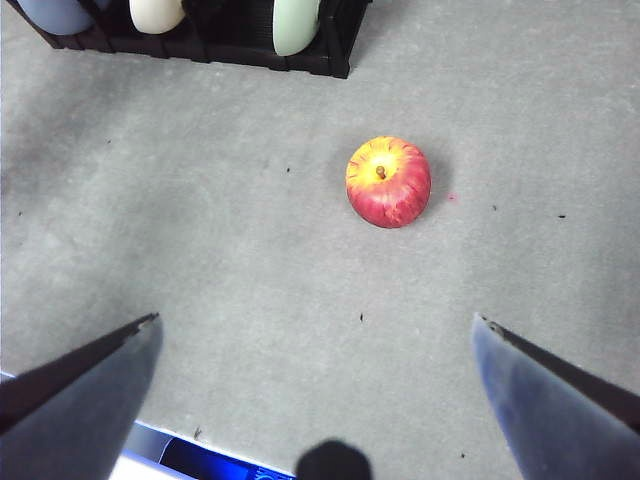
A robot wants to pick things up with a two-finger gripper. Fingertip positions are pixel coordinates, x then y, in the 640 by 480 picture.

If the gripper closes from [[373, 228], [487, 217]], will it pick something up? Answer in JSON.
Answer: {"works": false, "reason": "slips"}

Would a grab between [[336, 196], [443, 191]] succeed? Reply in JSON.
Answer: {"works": true}

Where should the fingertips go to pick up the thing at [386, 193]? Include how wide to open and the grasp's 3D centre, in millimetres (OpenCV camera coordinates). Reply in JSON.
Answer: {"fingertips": [[336, 196], [442, 179]], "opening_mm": 89, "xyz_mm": [51, -42, 377]}

